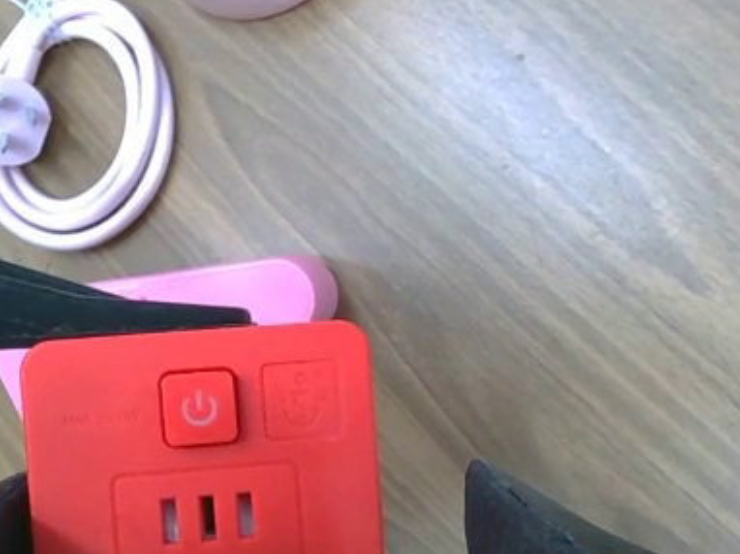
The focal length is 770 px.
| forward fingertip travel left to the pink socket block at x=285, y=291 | 10 cm |
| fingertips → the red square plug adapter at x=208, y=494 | 2 cm |
